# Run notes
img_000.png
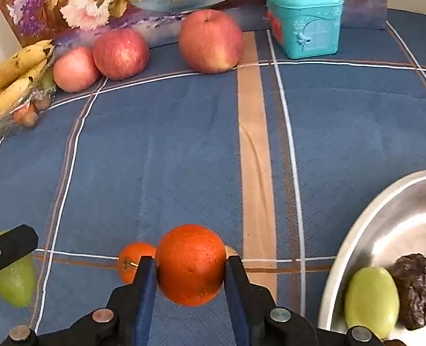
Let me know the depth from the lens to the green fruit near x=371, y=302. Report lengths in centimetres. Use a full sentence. Measured from the camera, the green fruit near x=371, y=302 is 13.3 cm away.
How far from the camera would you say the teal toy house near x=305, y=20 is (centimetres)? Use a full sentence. The z-distance from the camera to the teal toy house near x=305, y=20 is 24.9 cm.
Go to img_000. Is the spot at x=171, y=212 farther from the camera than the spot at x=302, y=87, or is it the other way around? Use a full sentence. Of the spot at x=171, y=212 and the spot at x=302, y=87, the camera is farther from the spot at x=302, y=87.
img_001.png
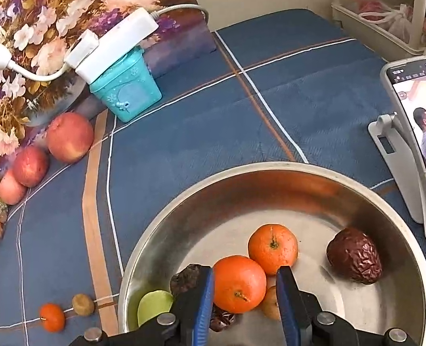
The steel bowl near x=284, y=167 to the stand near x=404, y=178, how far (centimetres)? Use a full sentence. distance from the steel bowl near x=284, y=167 to the stand near x=404, y=178 is roughly 10.8 cm
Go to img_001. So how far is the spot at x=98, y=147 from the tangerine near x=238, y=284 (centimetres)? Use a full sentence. distance from the spot at x=98, y=147 to the tangerine near x=238, y=284 is roughly 28.4 cm
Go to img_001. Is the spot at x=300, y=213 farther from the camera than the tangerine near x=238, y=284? Yes.
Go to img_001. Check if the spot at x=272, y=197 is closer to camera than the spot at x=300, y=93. Yes.
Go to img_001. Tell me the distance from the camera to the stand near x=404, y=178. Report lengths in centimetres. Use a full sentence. The camera's distance to the stand near x=404, y=178 comes out to 15.9 cm.
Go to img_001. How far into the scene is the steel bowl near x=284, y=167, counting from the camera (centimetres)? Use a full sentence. Seen from the camera, the steel bowl near x=284, y=167 lies at a depth of 17.3 cm.
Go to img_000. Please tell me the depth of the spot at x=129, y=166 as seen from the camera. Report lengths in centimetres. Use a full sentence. Relative to the camera, the spot at x=129, y=166 sits at a depth of 25.9 cm.
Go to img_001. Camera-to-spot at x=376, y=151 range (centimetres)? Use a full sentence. The spot at x=376, y=151 lies at roughly 18.3 cm from the camera.
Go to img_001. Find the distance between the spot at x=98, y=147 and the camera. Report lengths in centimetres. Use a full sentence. The picture puts the spot at x=98, y=147 at a depth of 32.3 cm.
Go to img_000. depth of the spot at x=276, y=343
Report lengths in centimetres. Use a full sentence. The spot at x=276, y=343 lies at roughly 6.8 cm from the camera.
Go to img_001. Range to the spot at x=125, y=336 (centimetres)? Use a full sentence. From where the picture was taken, the spot at x=125, y=336 is about 6.7 cm away.
